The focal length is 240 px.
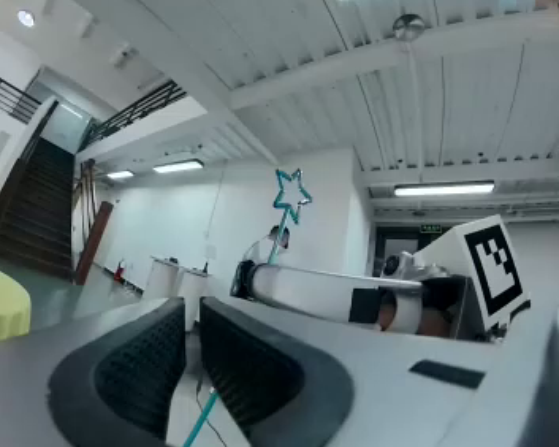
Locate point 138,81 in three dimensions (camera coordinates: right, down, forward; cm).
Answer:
(-428.7, -460.7, 588.6)

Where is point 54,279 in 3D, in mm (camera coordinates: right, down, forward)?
(-2728, 871, 2153)

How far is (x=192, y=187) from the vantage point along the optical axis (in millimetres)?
3819

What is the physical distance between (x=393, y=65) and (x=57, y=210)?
16.319 ft

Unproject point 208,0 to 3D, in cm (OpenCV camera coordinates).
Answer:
(-38.3, -160.3, 124.1)

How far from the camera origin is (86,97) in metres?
5.095

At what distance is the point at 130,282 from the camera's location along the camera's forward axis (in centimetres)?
378.5

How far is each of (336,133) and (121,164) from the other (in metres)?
4.420

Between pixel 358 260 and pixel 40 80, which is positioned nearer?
pixel 358 260

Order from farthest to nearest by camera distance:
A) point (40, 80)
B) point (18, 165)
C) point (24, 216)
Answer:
point (40, 80) > point (24, 216) > point (18, 165)

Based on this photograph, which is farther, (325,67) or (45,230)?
(45,230)

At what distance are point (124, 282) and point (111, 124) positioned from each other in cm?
381.3

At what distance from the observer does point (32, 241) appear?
6.962 feet

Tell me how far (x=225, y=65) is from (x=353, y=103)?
1278 millimetres

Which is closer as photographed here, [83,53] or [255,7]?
[255,7]

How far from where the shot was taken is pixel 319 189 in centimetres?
290.8

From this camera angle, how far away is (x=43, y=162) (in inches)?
134.12

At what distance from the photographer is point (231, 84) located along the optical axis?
210.9cm

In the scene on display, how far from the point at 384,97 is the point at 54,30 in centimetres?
823.2

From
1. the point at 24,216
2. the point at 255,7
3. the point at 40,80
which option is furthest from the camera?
the point at 40,80

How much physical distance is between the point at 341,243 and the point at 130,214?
162.17 inches

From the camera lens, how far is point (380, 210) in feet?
15.203

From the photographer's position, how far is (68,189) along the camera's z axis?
3620mm
